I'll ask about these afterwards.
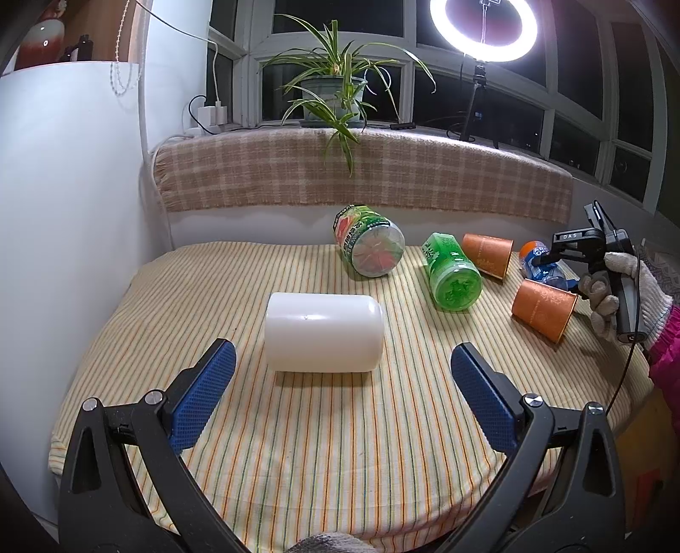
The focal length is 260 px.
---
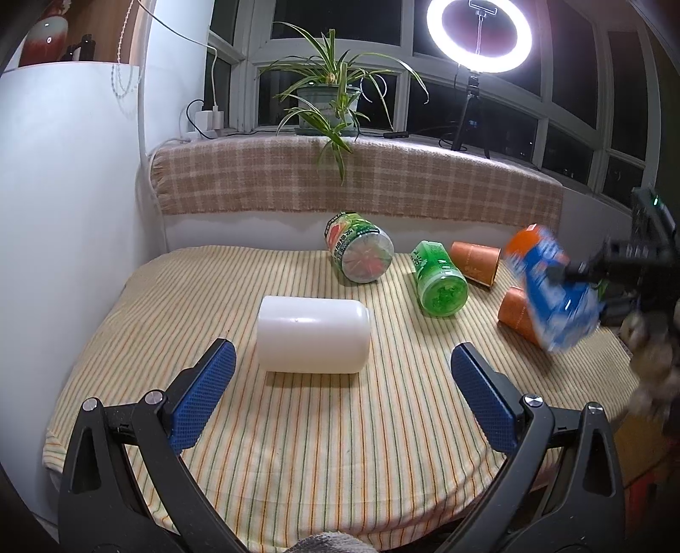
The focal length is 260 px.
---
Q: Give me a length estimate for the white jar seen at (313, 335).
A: About 9.6 cm
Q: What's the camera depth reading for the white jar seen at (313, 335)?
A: About 21.1 cm
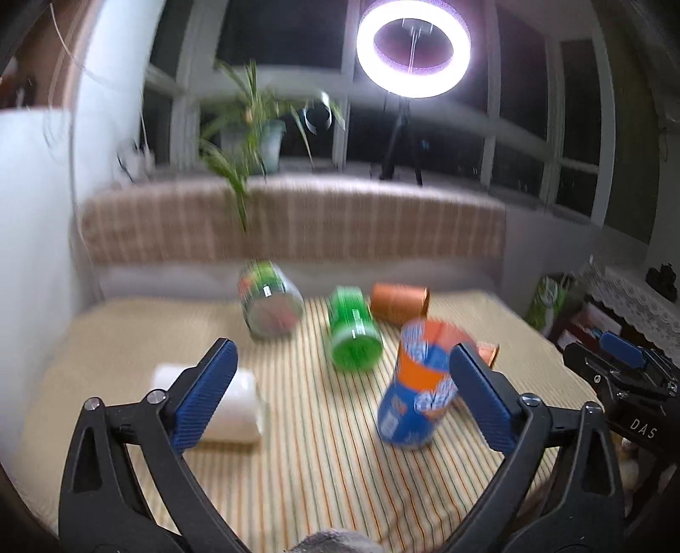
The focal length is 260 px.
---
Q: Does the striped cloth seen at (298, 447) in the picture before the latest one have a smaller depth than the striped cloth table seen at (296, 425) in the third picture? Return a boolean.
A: True
